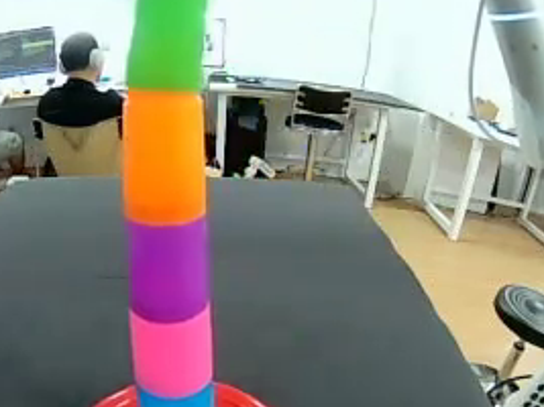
- Hey, which is nearer the camera, the surface at column 39, row 379 or the surface at column 361, row 49?
- the surface at column 39, row 379
- How much distance separates the camera from the surface at column 221, row 11, in m?
- 3.01 m
- Depth estimate for the surface at column 396, row 15, please. Give it in m.
- 3.15 m
- Estimate the distance between the camera and the surface at column 363, row 76. Give it in m.
- 3.30 m
- Can you tell how far the surface at column 329, row 289 is from the camera, in m?
- 0.51 m
- Need depth of the surface at column 27, row 318 from the camera. Give it in m.
- 0.38 m
